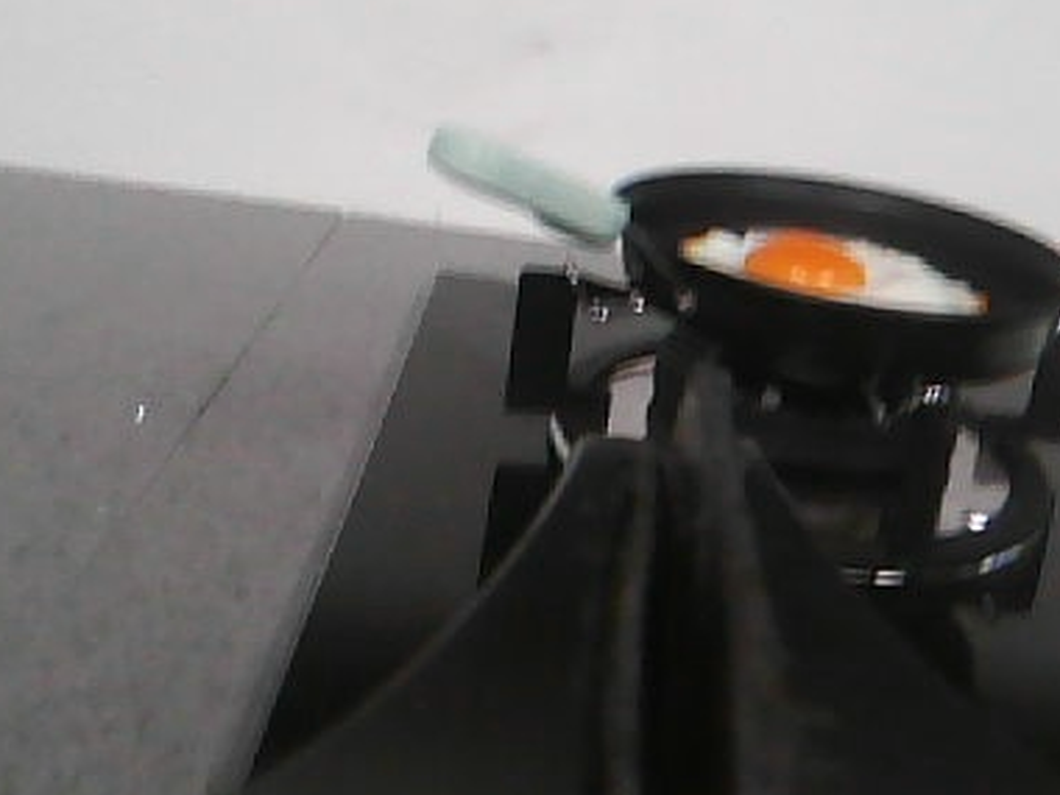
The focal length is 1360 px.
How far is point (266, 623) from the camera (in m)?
0.35
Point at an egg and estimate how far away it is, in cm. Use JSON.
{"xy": [818, 263], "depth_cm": 46.6}
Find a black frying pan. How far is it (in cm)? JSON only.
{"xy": [799, 338], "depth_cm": 40.0}
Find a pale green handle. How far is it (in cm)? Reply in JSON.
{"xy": [581, 213], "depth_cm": 38.7}
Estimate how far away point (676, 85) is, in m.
0.74
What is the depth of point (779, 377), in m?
0.43
